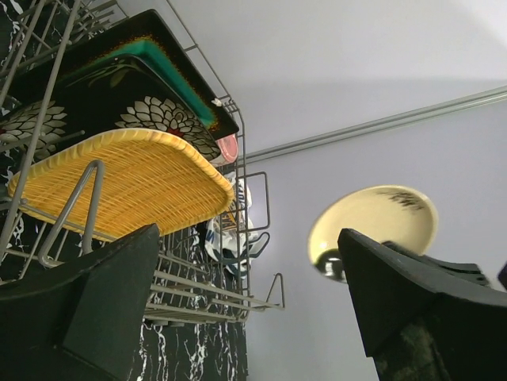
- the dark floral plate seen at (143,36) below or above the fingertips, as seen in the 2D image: Above
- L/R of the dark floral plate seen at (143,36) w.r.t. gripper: Left
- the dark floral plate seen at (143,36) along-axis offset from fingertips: 9.8 inches
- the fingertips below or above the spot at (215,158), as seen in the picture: Below
